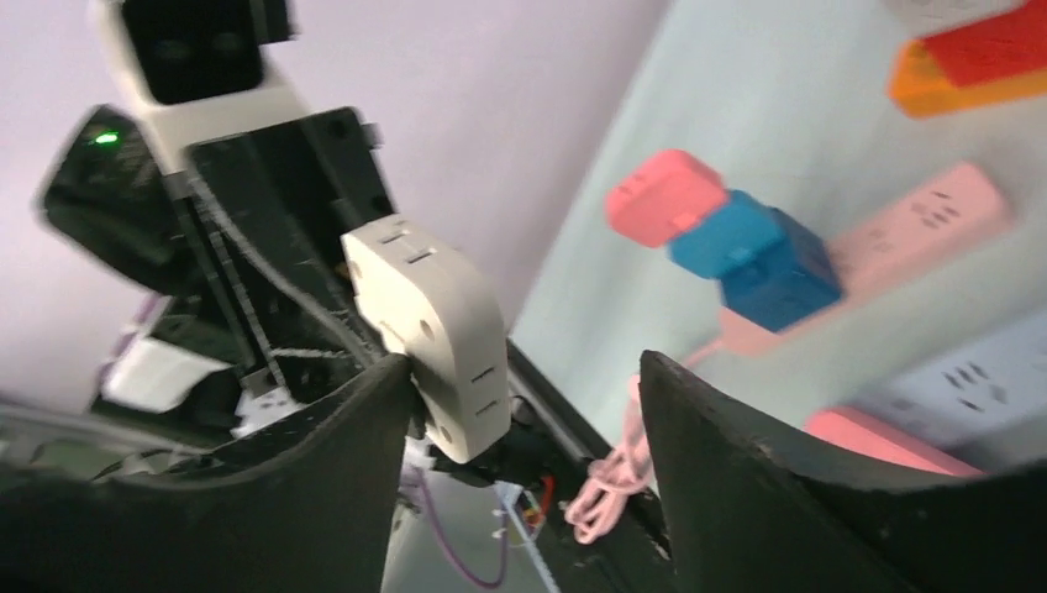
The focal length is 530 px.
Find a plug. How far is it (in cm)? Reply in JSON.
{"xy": [671, 192], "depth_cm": 31.6}
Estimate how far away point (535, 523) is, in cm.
61.2
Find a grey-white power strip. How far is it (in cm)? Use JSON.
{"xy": [976, 389], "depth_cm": 28.2}
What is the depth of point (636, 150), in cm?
72.1
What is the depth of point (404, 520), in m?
0.937
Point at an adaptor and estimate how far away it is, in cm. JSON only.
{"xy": [426, 302], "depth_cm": 12.3}
